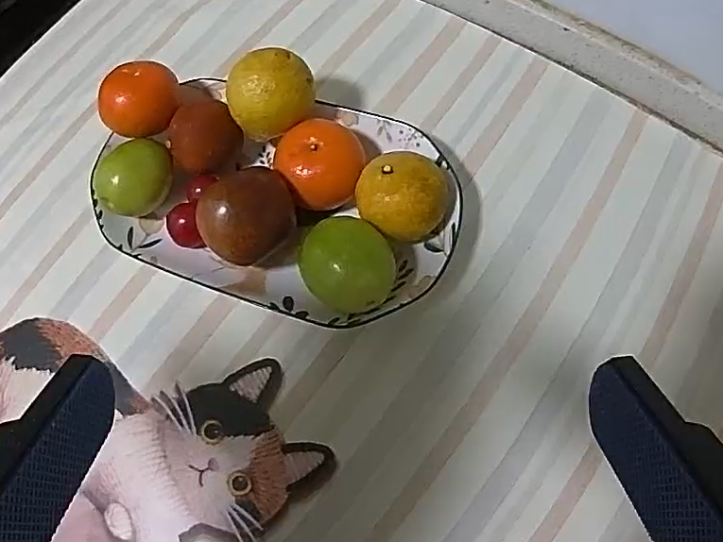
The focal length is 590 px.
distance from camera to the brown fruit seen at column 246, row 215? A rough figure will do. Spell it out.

Thirty-five centimetres

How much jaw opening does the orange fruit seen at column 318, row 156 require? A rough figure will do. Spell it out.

Five centimetres

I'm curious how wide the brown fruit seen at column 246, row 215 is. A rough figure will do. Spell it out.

Six centimetres

